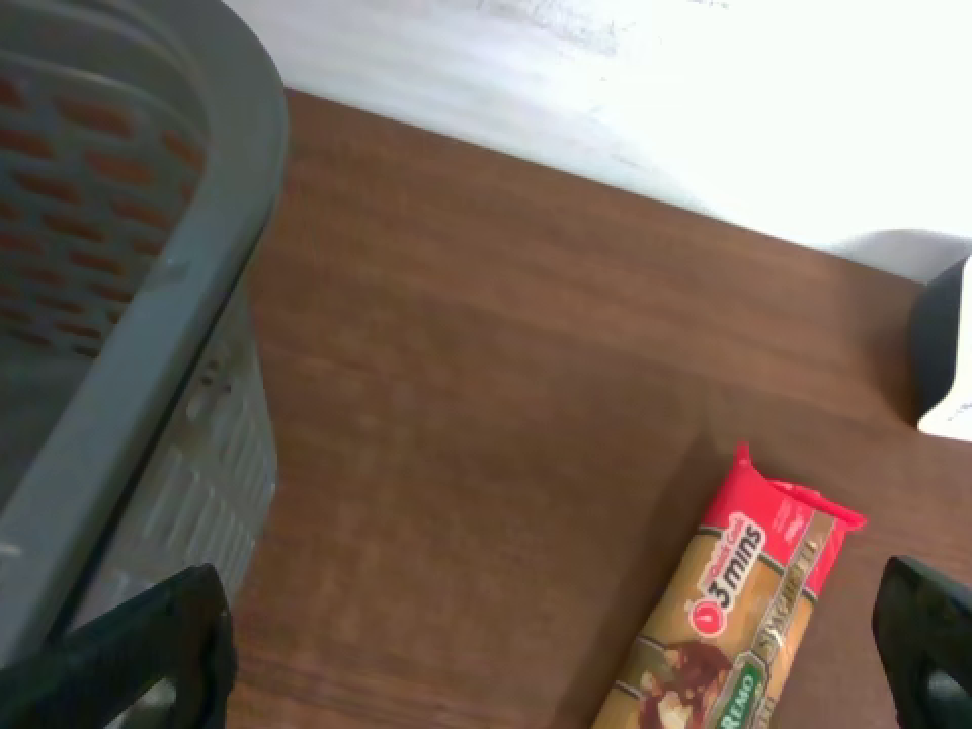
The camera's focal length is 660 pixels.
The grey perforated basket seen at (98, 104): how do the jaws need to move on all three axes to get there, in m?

left: 0.153, up: 0.055, forward: 0.162

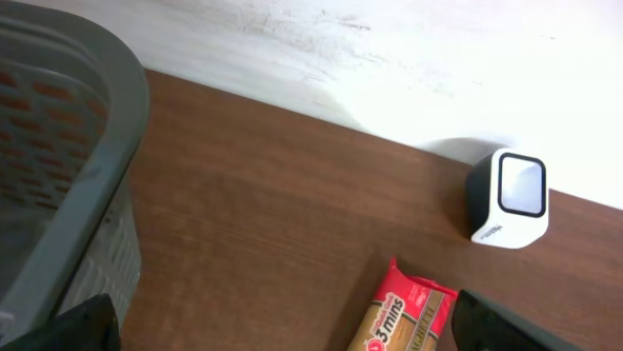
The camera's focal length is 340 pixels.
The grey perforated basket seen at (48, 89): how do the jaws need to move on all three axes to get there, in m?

left: 0.162, up: 0.033, forward: 0.166

